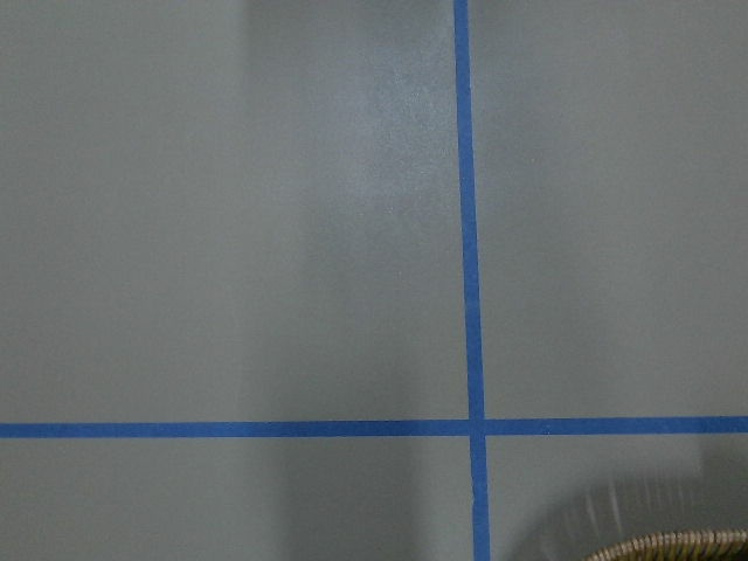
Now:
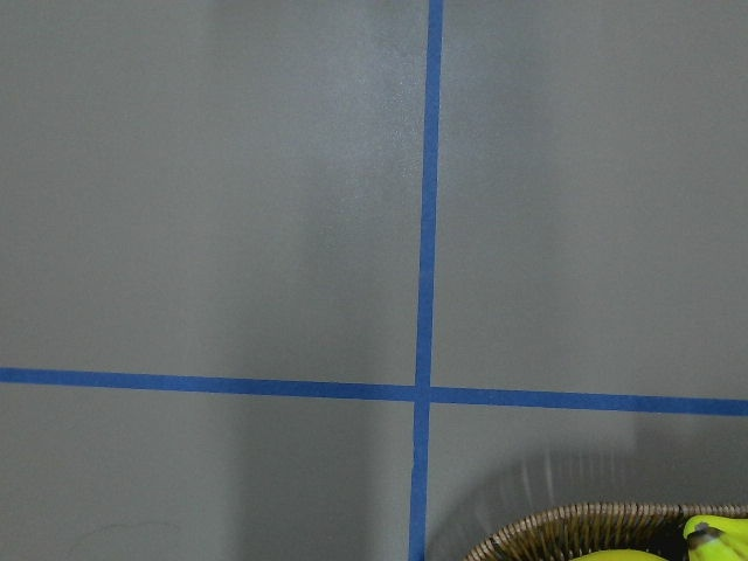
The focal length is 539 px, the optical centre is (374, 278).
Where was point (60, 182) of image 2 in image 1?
[102, 235]
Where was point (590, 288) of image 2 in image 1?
[640, 309]
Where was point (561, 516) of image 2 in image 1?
[635, 547]
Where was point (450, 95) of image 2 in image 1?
[482, 125]
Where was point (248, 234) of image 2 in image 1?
[290, 275]
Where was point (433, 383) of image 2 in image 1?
[487, 416]
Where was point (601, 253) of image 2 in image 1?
[648, 273]
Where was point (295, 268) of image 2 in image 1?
[339, 306]
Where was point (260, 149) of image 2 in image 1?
[297, 190]
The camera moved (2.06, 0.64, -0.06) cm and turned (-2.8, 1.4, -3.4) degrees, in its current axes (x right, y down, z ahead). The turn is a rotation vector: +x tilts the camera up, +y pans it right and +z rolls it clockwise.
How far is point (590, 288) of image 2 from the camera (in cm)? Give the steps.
Same point in image 1: (640, 309)
Lens distortion: small
With the camera's turn undone = (640, 309) rotated by (2.8, -1.4, 3.4) degrees = (622, 298)
Parallax in x = 622 - 590 = 32 px
Pixels from centre = 622 - 374 = 248 px
Depth = (focal length · move right - pixels from centre · move ahead) / parallax = (539 · 2.06 - 248 · (-0.06)) / 32 = (1110.34 - (-14.88)) / 32 = 1125.22 / 32 = 35.2 cm
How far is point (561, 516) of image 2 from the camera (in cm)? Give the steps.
Same point in image 1: (635, 547)
Lens distortion: small
With the camera's turn undone = (635, 547) rotated by (2.8, -1.4, 3.4) degrees = (598, 526)
Parallax in x = 598 - 561 = 37 px
Pixels from centre = 598 - 374 = 224 px
Depth = (focal length · move right - pixels from centre · move ahead) / parallax = (539 · 2.06 - 224 · (-0.06)) / 37 = (1110.34 - (-13.44)) / 37 = 1123.78 / 37 = 30.4 cm
